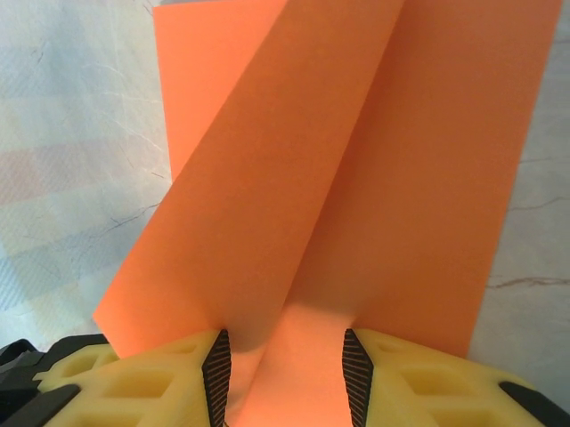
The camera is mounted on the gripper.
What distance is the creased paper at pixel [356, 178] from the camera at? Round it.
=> The distance between the lens and the creased paper at pixel [356, 178] is 7 cm.
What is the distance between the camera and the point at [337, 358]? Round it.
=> From where the picture was taken, the point at [337, 358] is about 9 cm away.
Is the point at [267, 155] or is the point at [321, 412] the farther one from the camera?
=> Of the pair the point at [267, 155] and the point at [321, 412], the one farther out is the point at [321, 412].
